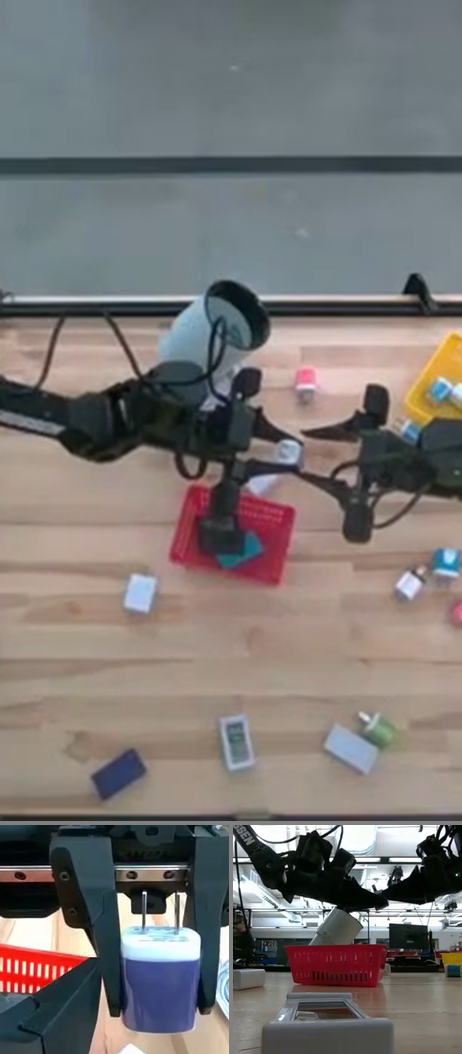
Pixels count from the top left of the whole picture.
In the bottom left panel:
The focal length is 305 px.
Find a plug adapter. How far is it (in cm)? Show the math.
Pixel: (161, 979)
Edge pixels: (161, 925), (161, 1032)
Apparent size = 1032 - 925 = 107 px
Actual size ~ 3.8 cm
Depth = focal length * actual size / apparent size = 305 * 3.8 / 107 = 10.8 cm
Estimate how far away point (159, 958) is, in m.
0.102
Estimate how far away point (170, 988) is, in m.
0.104
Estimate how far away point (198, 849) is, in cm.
14.0
